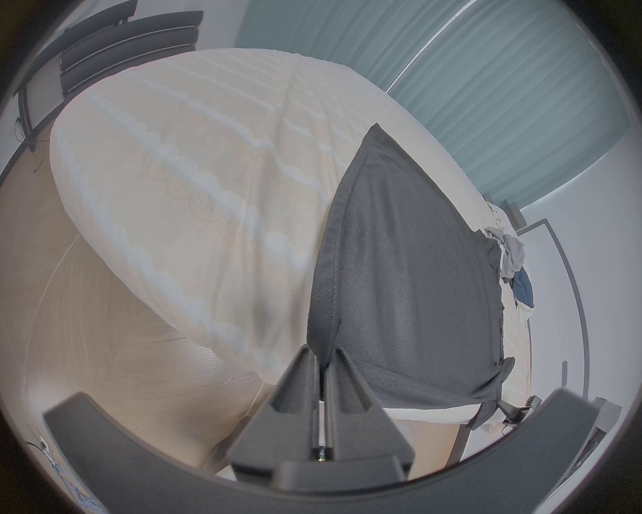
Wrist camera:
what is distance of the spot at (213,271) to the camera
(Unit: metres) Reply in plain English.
Seen from the camera, the spot at (213,271) lies at a depth of 0.101 metres.
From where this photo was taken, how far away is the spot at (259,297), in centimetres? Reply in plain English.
The range from the camera to the spot at (259,297) is 10.8 centimetres.
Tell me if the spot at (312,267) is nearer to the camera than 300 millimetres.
yes
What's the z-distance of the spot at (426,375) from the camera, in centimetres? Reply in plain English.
The spot at (426,375) has a depth from the camera of 13.9 centimetres.
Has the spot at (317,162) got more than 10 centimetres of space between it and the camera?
yes
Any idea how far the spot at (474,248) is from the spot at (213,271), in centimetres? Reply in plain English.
A string stretched from the spot at (474,248) to the spot at (213,271) would measure 51.1 centimetres.
